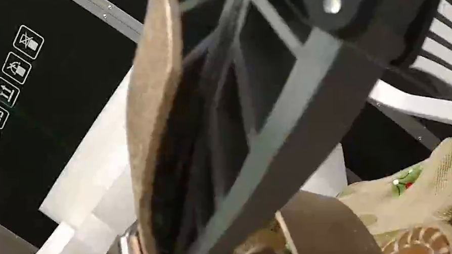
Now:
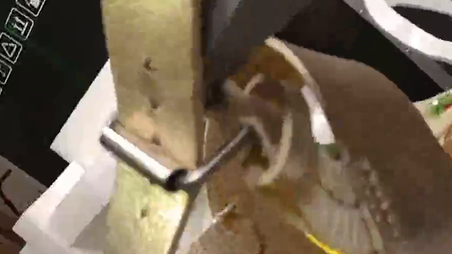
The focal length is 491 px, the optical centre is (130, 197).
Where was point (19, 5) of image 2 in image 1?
[5, 74]
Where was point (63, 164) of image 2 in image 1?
[53, 224]
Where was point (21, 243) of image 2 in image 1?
out of view
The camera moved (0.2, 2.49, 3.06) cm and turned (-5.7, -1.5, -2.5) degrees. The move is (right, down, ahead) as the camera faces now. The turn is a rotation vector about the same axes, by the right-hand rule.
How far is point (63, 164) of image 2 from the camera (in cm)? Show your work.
Match in image 1: (53, 224)
Lens distortion: small
With the camera's turn undone = (53, 224) rotated by (5.7, 1.5, 2.5) degrees = (66, 172)
Shift in y = 172 - 164 = 8 px, too small to triangulate
Estimated depth ≈ 155.2 cm
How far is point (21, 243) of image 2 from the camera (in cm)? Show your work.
Match in image 1: out of view, so can't triangulate
Estimated depth ≈ 311.9 cm
